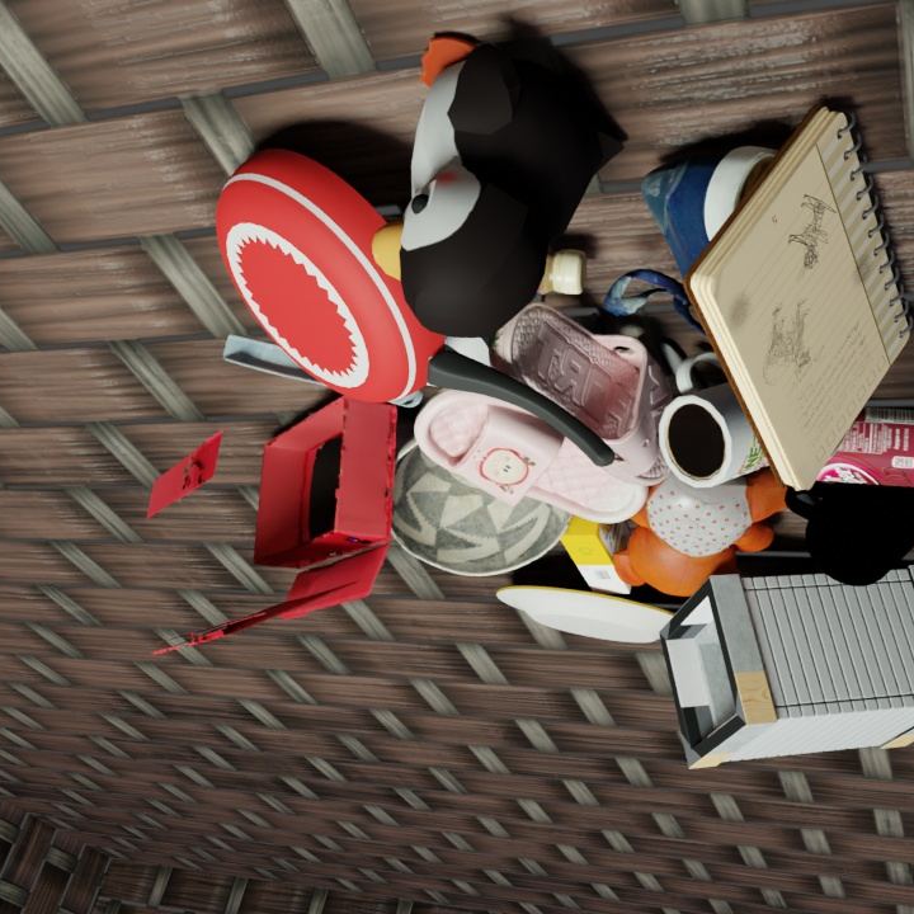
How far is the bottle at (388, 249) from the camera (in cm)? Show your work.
Edges: (371, 246), (583, 280)
Actual size across the line of sight ≈ 16.2 cm
Size in the image = √((583 − 371)² + (280 − 246)²) = 215 px
Focal length ≈ 1160 px
Distance from the camera = focal length × actual size / size in the image = 1160 × 16.2 / 215 = 87.4 cm
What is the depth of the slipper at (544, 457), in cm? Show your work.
Edges: (422, 407), (635, 515)
Actual size across the line of sight ≈ 20.6 cm
Size in the image = √((635 − 422)² + (515 − 407)²) = 239 px
Distance from the camera = focal length × actual size / size in the image = 1160 × 20.6 / 239 = 100.0 cm
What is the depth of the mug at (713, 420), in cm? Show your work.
Edges: (682, 362), (739, 477)
Actual size across the line of sight ≈ 10.5 cm
Size in the image = √((739 − 682)² + (477 − 362)²) = 128 px
Distance from the camera = focal length × actual size / size in the image = 1160 × 10.5 / 128 = 95.2 cm
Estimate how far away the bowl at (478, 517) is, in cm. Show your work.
Edges: (395, 470), (557, 544)
Actual size across the line of sight ≈ 17.0 cm
Size in the image = √((557 − 395)² + (544 − 470)²) = 178 px
Distance from the camera = focal length × actual size / size in the image = 1160 × 17.0 / 178 = 110.8 cm
